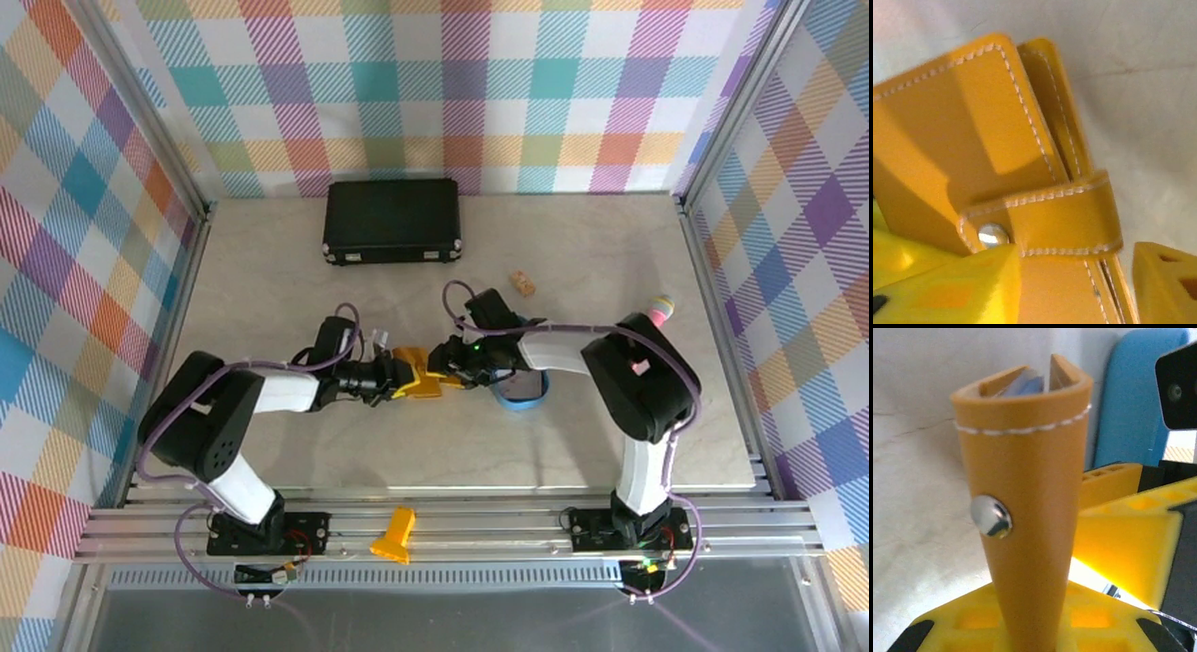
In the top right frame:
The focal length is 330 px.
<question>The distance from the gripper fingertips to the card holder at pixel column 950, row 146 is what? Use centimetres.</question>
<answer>4.9</answer>
